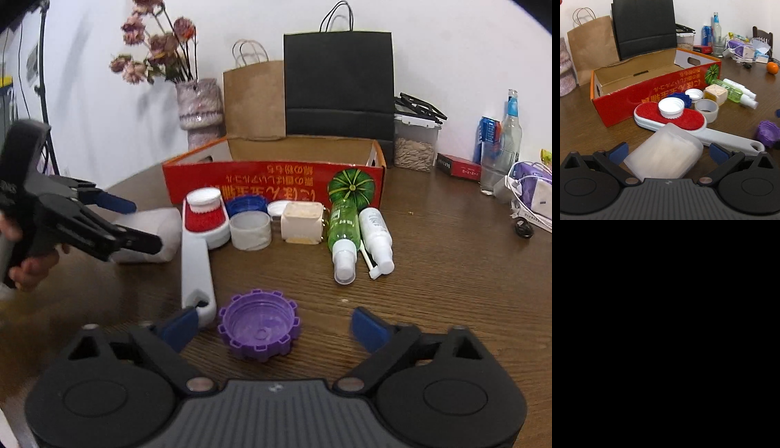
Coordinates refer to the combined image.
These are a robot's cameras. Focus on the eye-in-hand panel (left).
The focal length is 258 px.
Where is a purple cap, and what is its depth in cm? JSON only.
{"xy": [258, 330], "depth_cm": 16.7}
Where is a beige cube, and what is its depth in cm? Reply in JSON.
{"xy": [302, 222], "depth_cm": 25.9}
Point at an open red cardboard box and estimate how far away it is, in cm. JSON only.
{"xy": [276, 179], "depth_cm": 32.0}
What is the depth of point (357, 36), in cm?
38.6
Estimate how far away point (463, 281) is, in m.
0.201
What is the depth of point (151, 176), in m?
0.590
